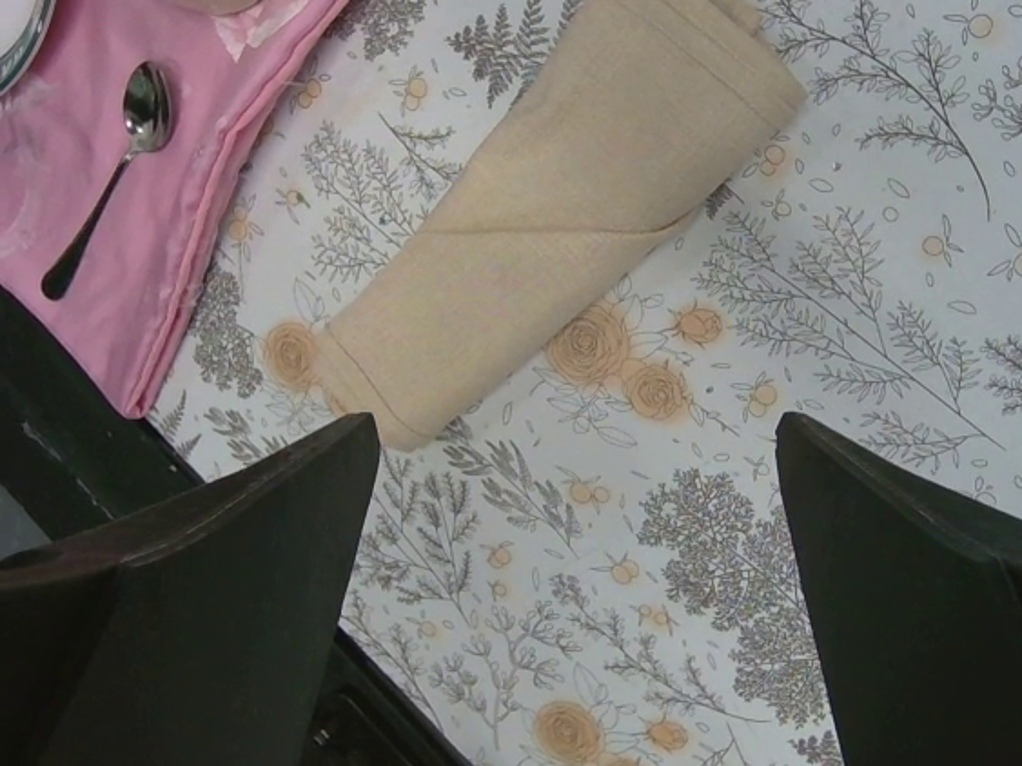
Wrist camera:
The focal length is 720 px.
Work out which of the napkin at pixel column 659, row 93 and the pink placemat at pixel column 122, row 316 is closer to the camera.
It's the napkin.
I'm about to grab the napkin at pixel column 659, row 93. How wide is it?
Roughly 9.1 centimetres.
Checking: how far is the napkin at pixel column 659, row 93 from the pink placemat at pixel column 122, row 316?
approx 34.0 centimetres
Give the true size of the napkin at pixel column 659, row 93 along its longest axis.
About 27.4 centimetres, I think.
